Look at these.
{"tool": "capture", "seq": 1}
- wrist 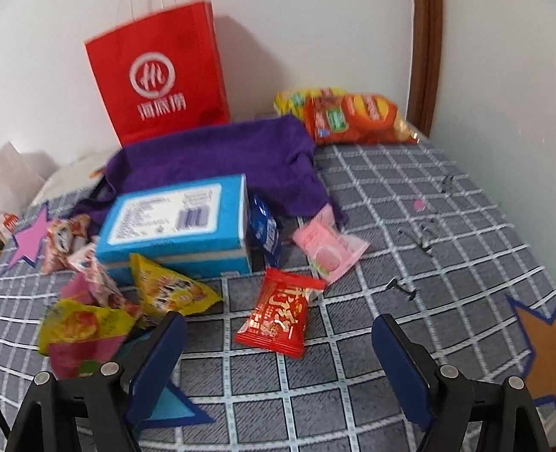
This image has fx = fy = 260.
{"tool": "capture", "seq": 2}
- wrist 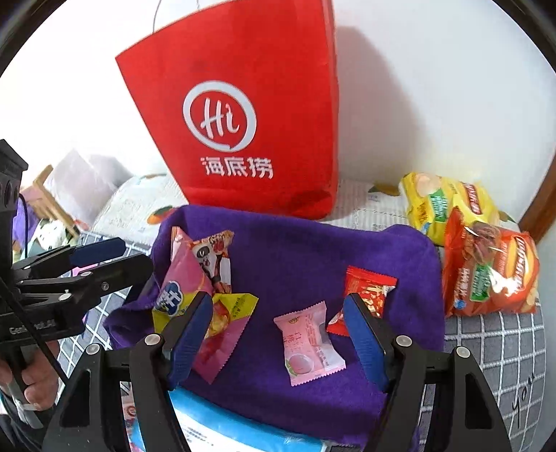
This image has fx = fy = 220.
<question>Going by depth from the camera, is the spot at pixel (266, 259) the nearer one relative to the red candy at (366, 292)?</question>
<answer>No.</answer>
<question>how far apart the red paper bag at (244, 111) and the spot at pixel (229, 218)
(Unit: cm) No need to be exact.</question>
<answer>Approximately 14 centimeters.</answer>
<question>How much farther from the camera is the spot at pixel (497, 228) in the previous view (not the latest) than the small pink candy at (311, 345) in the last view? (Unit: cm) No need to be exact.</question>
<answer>9 centimeters.</answer>
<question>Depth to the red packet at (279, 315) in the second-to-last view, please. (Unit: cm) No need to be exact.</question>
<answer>Approximately 20 centimeters.</answer>
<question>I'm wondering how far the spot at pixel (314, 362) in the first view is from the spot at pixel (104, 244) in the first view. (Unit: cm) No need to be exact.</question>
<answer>Approximately 22 centimeters.</answer>
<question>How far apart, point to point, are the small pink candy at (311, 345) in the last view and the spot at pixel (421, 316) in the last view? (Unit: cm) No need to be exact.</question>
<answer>Approximately 11 centimeters.</answer>
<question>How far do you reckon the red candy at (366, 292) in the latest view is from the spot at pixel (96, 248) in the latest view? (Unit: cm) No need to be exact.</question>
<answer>Approximately 26 centimeters.</answer>
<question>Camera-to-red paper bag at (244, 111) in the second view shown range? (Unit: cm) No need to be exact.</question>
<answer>Approximately 19 centimeters.</answer>
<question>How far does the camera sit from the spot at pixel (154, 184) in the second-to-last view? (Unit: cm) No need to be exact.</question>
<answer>Approximately 38 centimeters.</answer>
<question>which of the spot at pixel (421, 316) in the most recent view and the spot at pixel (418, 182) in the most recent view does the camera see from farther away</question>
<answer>The spot at pixel (418, 182) in the most recent view.</answer>
